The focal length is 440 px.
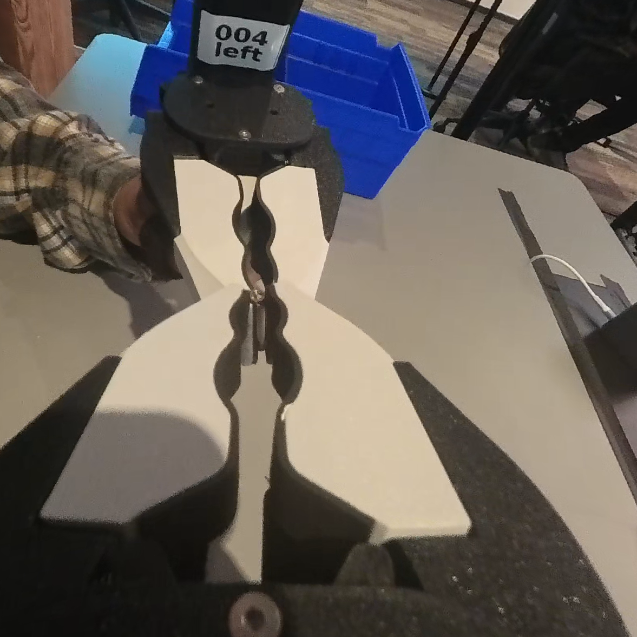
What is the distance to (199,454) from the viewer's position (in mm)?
71

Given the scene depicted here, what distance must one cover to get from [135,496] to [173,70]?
1.406 feet

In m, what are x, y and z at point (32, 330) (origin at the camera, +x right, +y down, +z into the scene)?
(-0.203, 0.009, 0.284)

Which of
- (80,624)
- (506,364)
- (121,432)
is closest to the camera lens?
(80,624)

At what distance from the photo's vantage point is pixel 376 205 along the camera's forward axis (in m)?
0.530

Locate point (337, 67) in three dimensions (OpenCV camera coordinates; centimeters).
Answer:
(2.2, -33.4, 59.3)

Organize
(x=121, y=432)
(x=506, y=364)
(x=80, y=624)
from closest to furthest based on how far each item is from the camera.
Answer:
(x=80, y=624) < (x=121, y=432) < (x=506, y=364)

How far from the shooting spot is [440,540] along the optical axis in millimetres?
65

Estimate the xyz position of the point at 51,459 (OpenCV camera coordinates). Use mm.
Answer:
(-44, 23, 66)

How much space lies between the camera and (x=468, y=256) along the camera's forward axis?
20.88 inches

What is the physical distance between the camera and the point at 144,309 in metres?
0.329

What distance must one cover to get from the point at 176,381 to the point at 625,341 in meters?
0.538

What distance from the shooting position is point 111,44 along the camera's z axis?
1.797 ft

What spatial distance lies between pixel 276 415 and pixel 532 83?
2.421 meters

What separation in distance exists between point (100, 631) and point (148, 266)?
0.842ft

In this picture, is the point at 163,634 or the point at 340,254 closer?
the point at 163,634

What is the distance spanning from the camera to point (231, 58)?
207 millimetres

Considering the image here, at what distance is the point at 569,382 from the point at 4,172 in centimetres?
52.1

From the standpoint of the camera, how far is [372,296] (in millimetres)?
431

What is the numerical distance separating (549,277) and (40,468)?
0.588m

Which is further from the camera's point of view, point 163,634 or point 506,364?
point 506,364

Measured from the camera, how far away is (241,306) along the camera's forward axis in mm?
118

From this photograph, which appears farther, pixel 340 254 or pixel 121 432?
pixel 340 254
